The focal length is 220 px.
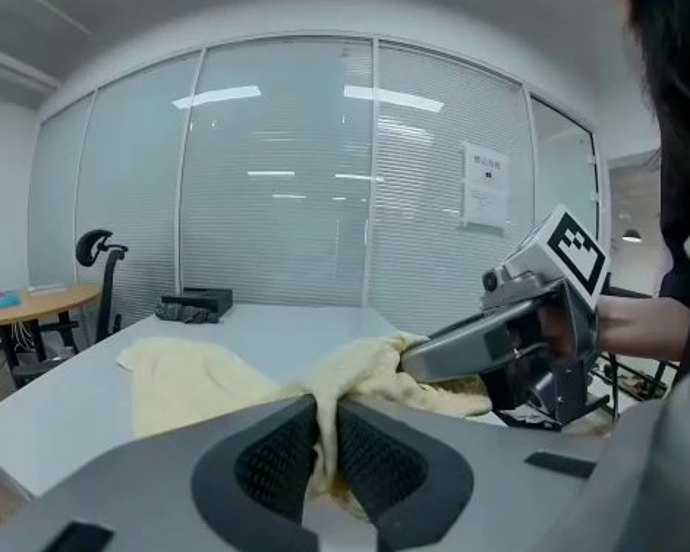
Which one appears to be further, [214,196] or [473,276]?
[473,276]

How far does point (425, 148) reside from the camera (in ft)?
3.623

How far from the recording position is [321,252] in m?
1.122

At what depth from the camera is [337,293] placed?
1.151m

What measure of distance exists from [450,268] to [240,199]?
3.905ft

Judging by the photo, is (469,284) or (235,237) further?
(469,284)

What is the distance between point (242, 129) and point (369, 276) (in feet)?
3.475

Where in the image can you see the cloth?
[327,420]

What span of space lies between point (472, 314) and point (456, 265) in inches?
12.42

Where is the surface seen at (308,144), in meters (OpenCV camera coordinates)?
(-0.177, -0.689, 1.053)

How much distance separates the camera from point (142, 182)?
0.987 m

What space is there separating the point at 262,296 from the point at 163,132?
47.63 inches

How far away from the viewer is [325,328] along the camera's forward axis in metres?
0.774

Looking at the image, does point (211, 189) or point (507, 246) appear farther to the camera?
point (507, 246)

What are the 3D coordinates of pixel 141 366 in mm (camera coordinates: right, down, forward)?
(-451, 200, 350)

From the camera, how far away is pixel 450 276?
119.6 cm

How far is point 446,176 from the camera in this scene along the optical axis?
1130 millimetres

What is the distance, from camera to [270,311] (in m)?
0.932
